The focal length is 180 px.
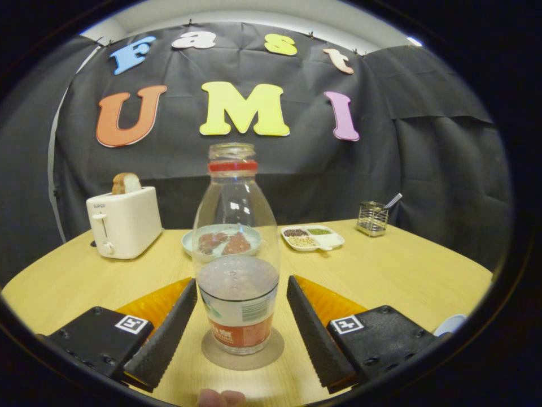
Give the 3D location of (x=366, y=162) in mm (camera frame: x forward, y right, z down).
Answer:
(774, 470, -224)

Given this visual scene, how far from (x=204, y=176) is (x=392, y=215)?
38.32 inches

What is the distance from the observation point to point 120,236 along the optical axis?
277 millimetres

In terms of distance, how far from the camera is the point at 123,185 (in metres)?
0.33

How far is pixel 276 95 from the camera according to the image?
629 millimetres

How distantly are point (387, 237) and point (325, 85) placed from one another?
80.8 cm

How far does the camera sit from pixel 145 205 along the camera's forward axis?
38.3cm

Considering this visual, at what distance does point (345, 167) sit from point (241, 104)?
0.52m

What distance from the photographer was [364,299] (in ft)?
0.72

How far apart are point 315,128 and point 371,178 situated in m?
0.39

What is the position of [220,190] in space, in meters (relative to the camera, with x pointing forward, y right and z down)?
(0.102, -0.029, -0.009)

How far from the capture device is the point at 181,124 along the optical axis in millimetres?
530

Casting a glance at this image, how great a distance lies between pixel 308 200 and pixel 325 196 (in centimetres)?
8.4

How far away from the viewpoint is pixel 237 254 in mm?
97

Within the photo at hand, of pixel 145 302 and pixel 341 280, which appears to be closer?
pixel 145 302

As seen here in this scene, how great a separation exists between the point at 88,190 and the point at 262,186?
2.266ft

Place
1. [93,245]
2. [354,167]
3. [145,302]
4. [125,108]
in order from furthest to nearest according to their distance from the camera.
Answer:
[354,167] > [125,108] > [93,245] > [145,302]

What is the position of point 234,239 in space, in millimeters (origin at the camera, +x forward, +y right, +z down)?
(97, -20, 23)

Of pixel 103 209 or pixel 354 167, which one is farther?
pixel 354 167

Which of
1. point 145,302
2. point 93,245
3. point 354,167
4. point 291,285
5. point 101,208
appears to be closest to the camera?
point 145,302

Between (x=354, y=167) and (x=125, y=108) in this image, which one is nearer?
(x=125, y=108)

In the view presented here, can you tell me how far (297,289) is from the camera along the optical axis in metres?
0.12

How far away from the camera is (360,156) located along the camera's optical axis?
0.76 m
